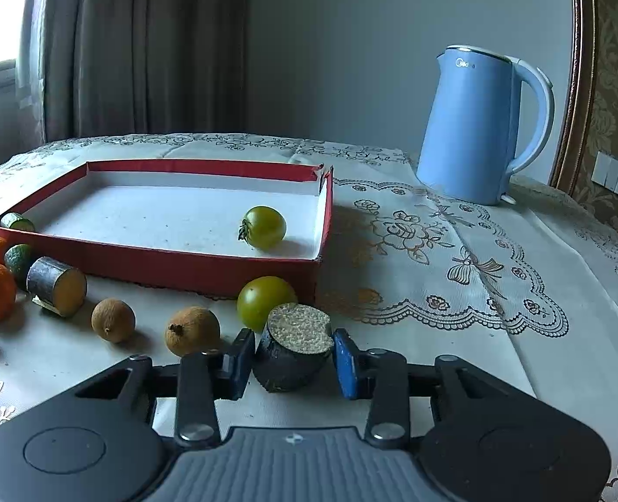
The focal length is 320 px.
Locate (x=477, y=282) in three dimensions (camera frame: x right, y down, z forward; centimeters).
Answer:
(14.1, 2.5, 24.6)

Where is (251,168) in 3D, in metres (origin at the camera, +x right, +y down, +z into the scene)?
(-0.062, -0.091, 0.347)

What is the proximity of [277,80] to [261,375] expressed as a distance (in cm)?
126.8

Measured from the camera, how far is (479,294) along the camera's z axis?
0.233 m

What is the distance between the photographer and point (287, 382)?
141mm

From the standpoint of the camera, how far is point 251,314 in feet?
0.554

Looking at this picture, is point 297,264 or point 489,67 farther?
point 489,67

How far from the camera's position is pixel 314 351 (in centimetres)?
12.8

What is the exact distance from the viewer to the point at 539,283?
25.8 cm

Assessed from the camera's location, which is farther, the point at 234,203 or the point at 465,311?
the point at 234,203

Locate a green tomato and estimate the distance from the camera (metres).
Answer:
(264, 227), 0.243 metres

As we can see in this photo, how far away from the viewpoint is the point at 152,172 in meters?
0.349

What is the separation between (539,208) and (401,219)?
325 mm

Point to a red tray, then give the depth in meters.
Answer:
[166, 261], 0.188 meters

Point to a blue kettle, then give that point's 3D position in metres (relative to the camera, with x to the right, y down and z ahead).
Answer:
[479,126], at (0.238, -0.173, 0.384)

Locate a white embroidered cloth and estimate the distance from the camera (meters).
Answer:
(470, 274), 0.256 meters

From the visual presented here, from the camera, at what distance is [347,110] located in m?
1.125

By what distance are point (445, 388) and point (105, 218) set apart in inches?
12.68

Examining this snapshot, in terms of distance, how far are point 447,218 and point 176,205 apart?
302mm

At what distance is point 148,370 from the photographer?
3.20 inches

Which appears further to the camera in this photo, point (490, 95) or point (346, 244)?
point (490, 95)
